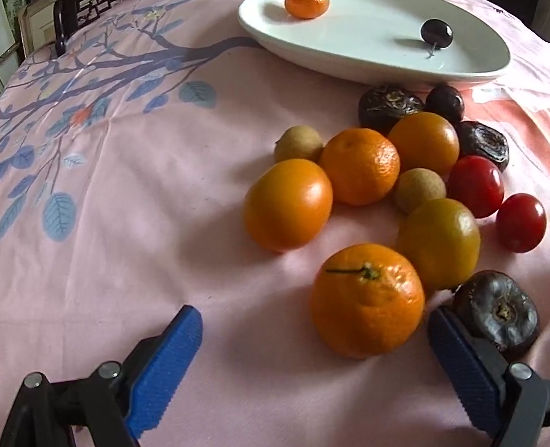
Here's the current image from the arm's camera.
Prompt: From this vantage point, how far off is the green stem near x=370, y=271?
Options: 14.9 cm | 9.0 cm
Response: 9.0 cm

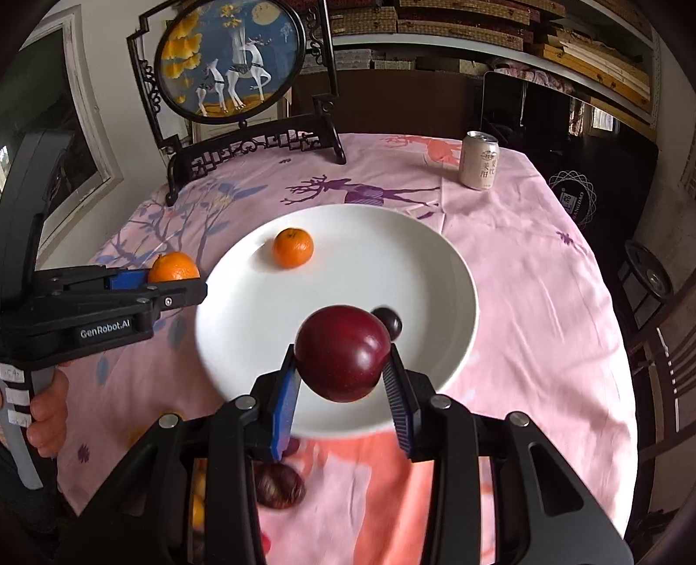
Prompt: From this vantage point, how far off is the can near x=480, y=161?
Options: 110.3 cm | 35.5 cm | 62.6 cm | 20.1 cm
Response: 35.5 cm

